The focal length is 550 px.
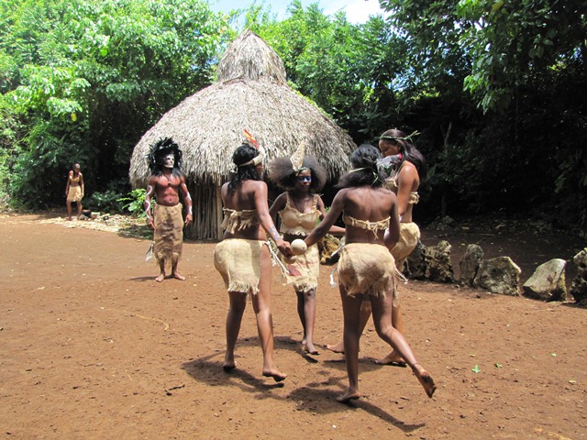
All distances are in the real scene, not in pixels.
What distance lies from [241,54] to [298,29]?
8.49 m

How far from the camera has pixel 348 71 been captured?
14.0 meters

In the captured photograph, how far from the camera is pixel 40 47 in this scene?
22.8m

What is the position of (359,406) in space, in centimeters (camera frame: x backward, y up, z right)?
(-330, -113, 40)

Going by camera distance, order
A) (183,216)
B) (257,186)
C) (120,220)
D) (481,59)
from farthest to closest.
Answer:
1. (120,220)
2. (183,216)
3. (481,59)
4. (257,186)

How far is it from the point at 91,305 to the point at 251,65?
8.51 meters

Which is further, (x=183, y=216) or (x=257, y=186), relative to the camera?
(x=183, y=216)

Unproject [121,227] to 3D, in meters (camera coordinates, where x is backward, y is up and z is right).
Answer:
(-13.80, -0.20, -4.35)

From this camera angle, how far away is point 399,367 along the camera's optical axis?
13.2 ft

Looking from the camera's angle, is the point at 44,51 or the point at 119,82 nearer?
the point at 119,82

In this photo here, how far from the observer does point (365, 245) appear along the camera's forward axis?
336 centimetres

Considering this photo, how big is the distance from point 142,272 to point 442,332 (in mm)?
4627

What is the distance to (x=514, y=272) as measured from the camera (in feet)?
20.9

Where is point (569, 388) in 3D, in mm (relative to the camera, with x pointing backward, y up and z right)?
(-3621, -1118, 1831)

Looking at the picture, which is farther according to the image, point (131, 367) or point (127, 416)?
point (131, 367)

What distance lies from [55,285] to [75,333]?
2.39m

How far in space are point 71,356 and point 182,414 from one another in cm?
146

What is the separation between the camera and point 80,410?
3197mm

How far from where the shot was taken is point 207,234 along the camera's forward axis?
11.9 meters

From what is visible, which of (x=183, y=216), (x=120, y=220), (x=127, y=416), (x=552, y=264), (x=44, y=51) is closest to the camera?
(x=127, y=416)

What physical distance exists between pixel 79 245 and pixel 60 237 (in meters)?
1.22

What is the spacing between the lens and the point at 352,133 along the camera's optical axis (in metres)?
14.5

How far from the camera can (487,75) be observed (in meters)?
7.87
